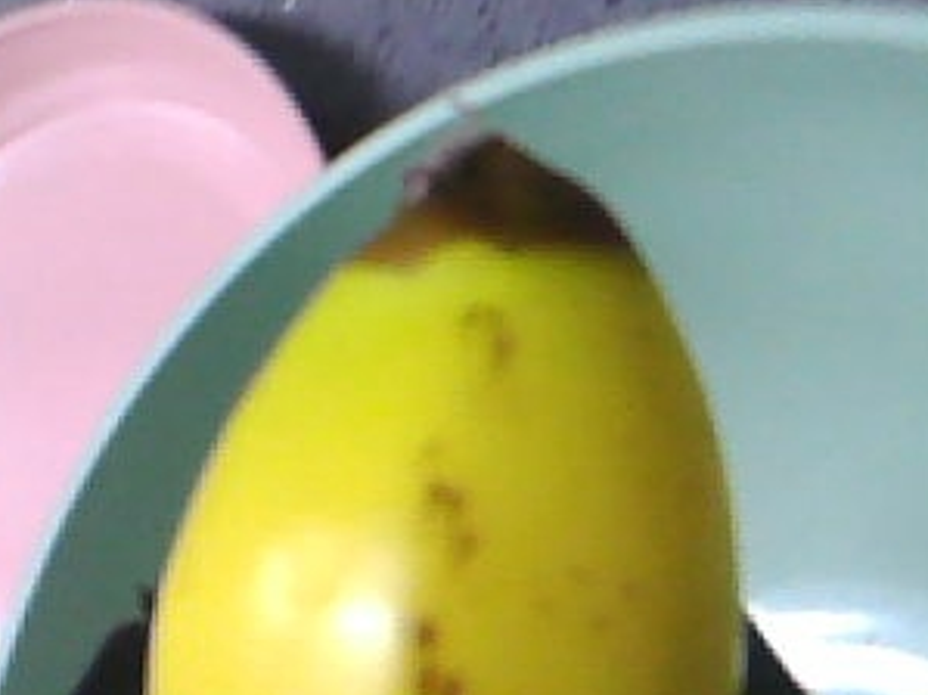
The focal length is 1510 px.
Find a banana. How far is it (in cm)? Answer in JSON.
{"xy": [448, 653], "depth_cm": 7.6}
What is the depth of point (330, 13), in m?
0.342
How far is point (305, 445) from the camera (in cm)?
8.3
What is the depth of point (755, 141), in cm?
18.4
